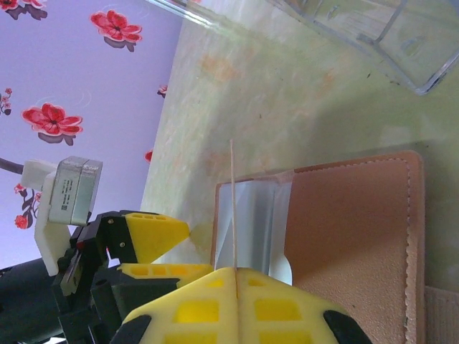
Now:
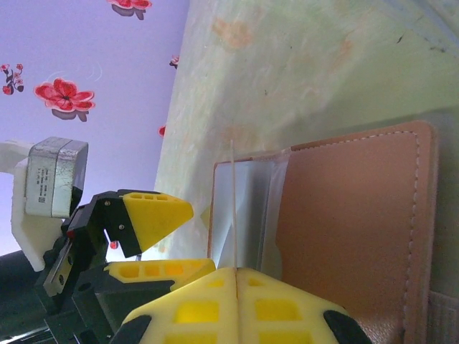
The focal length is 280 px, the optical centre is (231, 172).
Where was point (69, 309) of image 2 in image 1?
[82, 311]
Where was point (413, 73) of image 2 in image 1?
[379, 99]
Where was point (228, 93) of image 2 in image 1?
[222, 118]
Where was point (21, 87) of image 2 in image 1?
[9, 110]
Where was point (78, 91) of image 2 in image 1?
[66, 116]
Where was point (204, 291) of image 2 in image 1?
on the gripper
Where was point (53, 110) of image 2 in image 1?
[39, 134]
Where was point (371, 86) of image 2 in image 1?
[349, 109]
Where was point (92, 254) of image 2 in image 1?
[99, 264]
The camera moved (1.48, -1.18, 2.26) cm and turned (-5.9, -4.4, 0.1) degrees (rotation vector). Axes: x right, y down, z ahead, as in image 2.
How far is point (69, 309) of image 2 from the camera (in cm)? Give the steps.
Match in image 1: (82, 311)
Lens distortion: small
Corrected for the turn = (82, 311) rotated by (5.9, 4.4, -0.1) degrees = (114, 273)
Shift in x = 114 - 69 = 45 px
Pixels from centre = 114 - 231 = -117 px
Depth = (focal length · move right - pixels from centre · move ahead) / shift = (280 · 1.48 - (-117) · 2.26) / 45 = (414.4 - (-264.42)) / 45 = 678.82 / 45 = 15.1 cm
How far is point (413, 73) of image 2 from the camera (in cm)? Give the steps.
Match in image 1: (379, 99)
Lens distortion: small
Corrected for the turn = (379, 99) rotated by (5.9, 4.4, -0.1) degrees = (413, 63)
Shift in y = 63 - 73 = -10 px
Pixels from centre = 63 - 172 = -109 px
Depth = (focal length · move down - pixels from centre · move ahead) / shift = (280 · (-1.18) - (-109) · 2.26) / (-10) = (-330.4 - (-246.34)) / (-10) = -84.06 / (-10) = 8.4 cm
